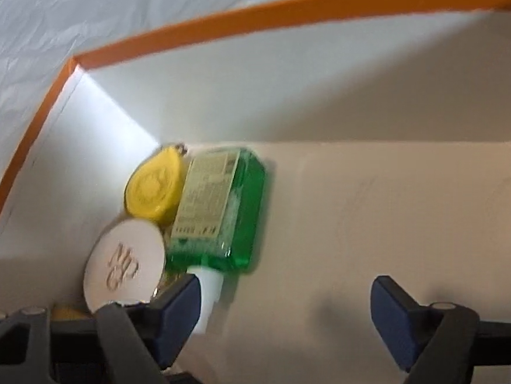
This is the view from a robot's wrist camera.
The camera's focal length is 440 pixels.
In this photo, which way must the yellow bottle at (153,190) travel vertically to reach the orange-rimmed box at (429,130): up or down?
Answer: Up.
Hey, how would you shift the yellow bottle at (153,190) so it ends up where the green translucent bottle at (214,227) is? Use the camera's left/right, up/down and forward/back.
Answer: Right by 5.4 cm, down by 2.0 cm, back by 5.1 cm.
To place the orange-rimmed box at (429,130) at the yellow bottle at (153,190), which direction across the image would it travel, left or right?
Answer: Left.
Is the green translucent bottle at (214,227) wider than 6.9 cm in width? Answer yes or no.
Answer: No.
